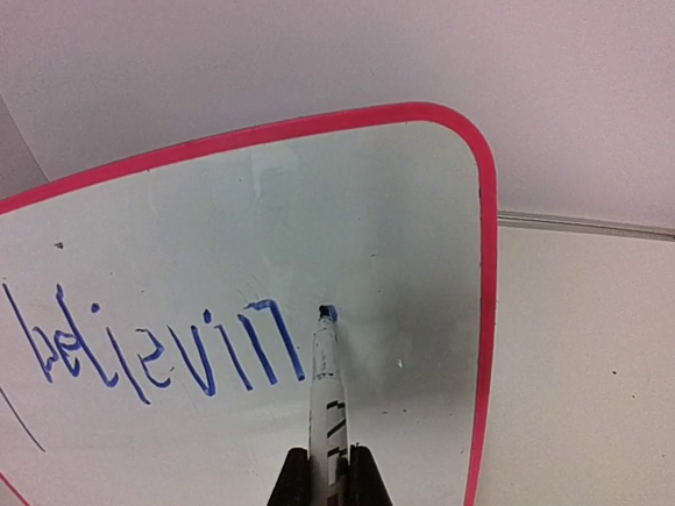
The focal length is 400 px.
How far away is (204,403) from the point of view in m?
0.17

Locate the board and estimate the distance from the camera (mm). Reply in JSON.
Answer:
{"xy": [386, 236], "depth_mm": 138}

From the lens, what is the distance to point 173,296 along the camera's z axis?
0.15 meters

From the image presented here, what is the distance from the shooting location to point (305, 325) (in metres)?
0.15

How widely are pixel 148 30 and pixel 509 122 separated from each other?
47.4cm

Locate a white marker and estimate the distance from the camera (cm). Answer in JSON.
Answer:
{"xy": [327, 376], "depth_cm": 11.7}

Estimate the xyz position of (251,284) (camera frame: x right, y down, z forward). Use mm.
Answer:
(-31, 11, 144)

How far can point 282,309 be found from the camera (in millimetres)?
149

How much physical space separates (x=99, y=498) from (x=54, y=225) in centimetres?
19.9

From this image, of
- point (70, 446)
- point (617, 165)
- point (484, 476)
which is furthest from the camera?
point (617, 165)

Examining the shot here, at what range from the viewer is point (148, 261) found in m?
0.14

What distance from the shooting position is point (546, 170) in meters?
0.47

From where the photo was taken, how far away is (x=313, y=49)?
1.397 feet

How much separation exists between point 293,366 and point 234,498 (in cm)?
11.0

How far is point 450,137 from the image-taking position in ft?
0.41

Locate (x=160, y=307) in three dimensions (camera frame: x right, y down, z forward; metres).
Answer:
(-0.070, 0.022, 0.148)

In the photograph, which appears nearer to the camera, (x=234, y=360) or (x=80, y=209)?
(x=80, y=209)

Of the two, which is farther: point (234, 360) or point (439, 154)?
point (234, 360)

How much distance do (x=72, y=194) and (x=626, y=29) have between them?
1.636ft
